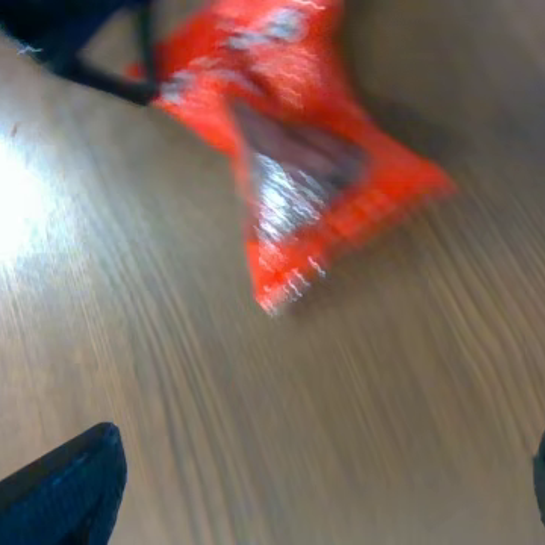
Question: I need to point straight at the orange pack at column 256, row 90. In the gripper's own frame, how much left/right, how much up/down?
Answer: 38mm left; 51mm up.

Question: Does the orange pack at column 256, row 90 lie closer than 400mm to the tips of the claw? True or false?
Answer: True.

